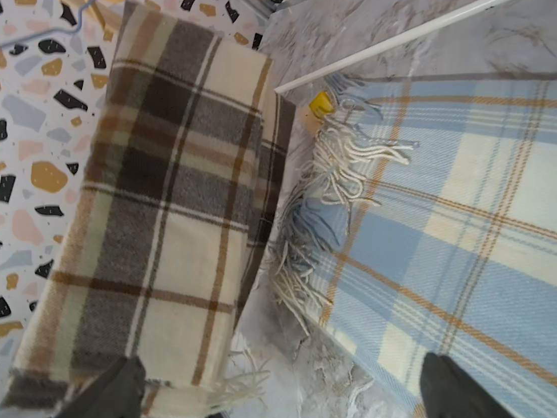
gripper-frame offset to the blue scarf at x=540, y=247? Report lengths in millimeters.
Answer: Right 204 mm, down 78 mm and forward 160 mm
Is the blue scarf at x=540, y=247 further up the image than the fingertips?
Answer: Yes
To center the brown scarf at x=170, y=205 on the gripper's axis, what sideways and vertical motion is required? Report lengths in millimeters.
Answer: Left 117 mm and down 84 mm
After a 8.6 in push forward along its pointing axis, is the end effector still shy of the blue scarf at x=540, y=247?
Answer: No
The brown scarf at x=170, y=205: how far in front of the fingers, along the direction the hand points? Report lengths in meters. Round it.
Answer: 0.23 m
